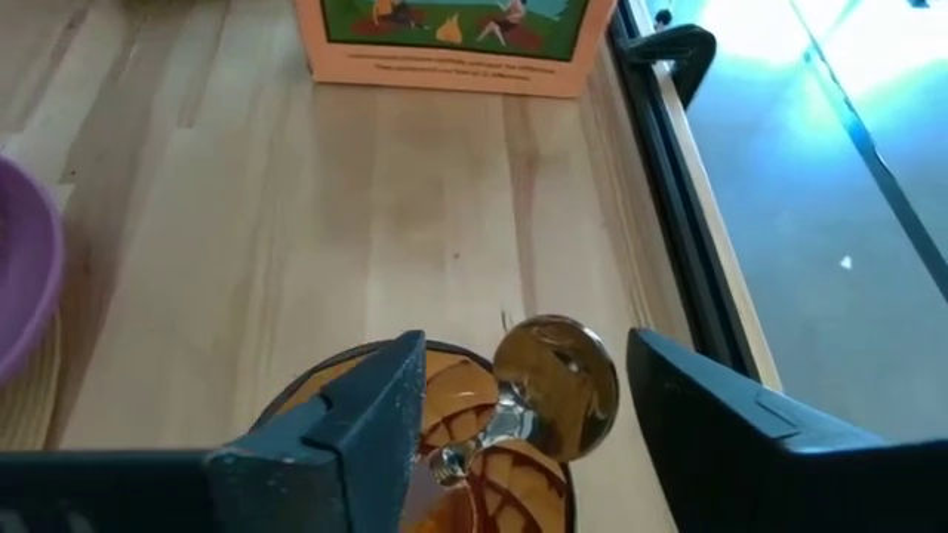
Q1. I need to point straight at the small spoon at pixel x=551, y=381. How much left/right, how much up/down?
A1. 0.5 cm to the right, then 0.7 cm down.

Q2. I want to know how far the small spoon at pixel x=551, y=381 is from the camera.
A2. 11.0 cm.

